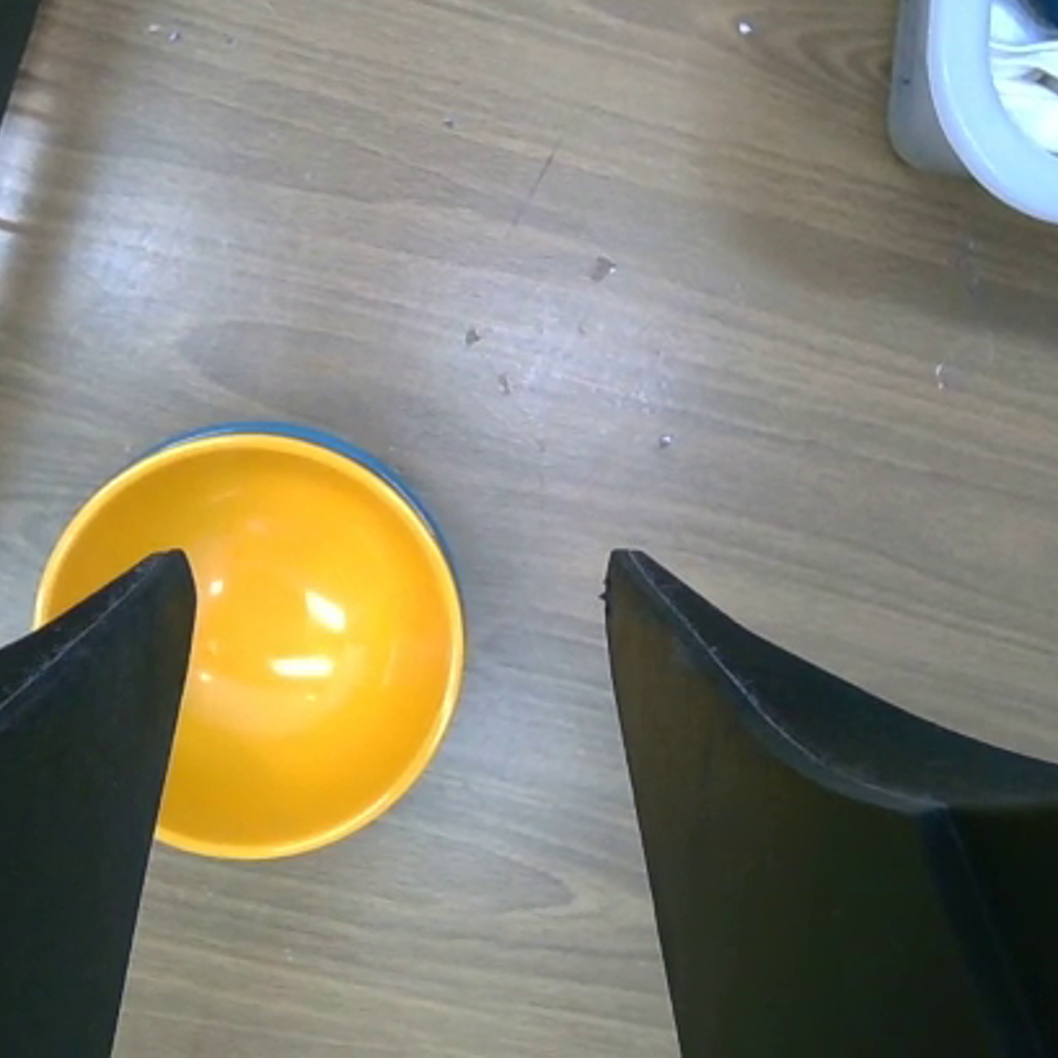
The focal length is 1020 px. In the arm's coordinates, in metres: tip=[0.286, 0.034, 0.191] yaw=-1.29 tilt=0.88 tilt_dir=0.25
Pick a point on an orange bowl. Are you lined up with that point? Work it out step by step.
Orange bowl: pixel (329, 632)
Going straight down, the gripper lands at: (395, 520)
Error right in the picture ≈ -0.021 m
Error up in the picture ≈ -0.037 m
Picture right, in the arm's axes = (cos(yaw), sin(yaw)) = (cos(-1.29), sin(-1.29)) = (0.277, -0.961)
Picture up, in the arm's axes = (-sin(yaw), cos(yaw)) = (0.961, 0.277)
Move = error right × picture right + error up × picture up = -0.021 × (0.277, -0.961) + (-0.037) × (0.961, 0.277) = (-0.041, 0.010) m
New position = tip + move = (0.286, 0.034) + (-0.041, 0.010) = (0.245, 0.044) m
Length of the move = √((-0.041)² + 0.010²) = 0.042 m
Lined up (within 0.02 m)? 0.042 ≥ 0.02, so no
